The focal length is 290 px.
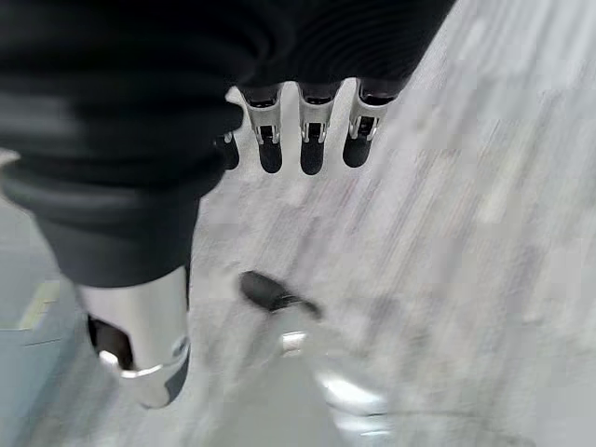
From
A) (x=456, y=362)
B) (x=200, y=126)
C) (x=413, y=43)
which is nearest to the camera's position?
(x=200, y=126)

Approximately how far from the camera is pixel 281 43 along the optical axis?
0.067m

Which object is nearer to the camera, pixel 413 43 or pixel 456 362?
pixel 413 43

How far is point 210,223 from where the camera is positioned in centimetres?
62.9

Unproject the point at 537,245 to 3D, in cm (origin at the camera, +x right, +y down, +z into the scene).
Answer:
(49.6, 1.8, 57.2)

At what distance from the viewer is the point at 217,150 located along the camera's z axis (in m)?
0.067

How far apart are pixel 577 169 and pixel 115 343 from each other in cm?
84.3

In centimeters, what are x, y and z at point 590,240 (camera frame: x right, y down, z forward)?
(59.3, 0.9, 55.9)

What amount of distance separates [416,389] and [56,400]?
2.339 ft

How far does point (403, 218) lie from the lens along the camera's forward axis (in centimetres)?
60.3

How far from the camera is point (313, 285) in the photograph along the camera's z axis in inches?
23.27

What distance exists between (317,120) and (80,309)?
23.79 inches

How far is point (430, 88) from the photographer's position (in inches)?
25.73

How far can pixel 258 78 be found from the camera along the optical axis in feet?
0.287

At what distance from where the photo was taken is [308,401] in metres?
0.203

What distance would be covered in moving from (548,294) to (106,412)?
884 mm

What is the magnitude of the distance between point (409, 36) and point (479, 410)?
2.231 feet

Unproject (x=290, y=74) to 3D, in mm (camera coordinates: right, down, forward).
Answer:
(2, -47, 85)

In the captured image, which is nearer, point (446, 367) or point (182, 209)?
point (182, 209)

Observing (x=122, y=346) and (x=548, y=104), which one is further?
(x=548, y=104)

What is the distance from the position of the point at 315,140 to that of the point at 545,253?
63.7cm

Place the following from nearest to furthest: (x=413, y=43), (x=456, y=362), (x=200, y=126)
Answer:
(x=200, y=126)
(x=413, y=43)
(x=456, y=362)

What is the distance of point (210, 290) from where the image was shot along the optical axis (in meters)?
0.605
